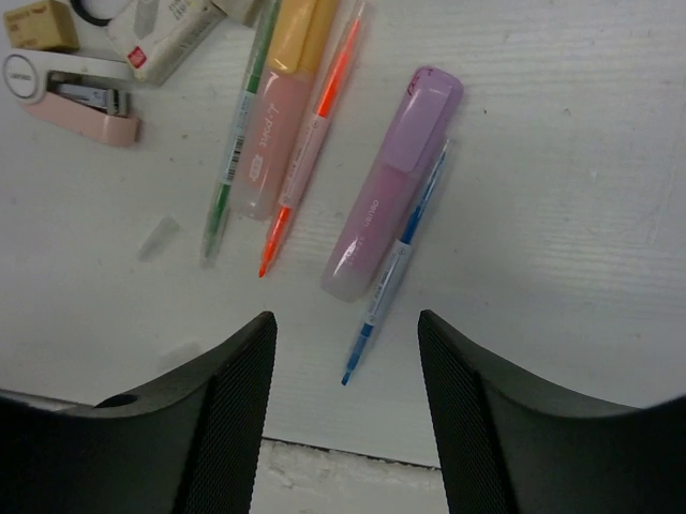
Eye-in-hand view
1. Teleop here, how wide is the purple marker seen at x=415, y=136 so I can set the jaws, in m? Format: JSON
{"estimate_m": 0.023}
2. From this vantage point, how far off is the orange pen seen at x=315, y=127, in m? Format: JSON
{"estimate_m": 0.203}
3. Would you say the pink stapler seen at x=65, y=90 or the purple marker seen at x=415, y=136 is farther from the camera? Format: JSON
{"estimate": "pink stapler"}
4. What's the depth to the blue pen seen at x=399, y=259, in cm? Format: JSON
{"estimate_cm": 21.2}
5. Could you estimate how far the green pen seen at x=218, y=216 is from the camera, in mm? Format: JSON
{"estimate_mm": 233}
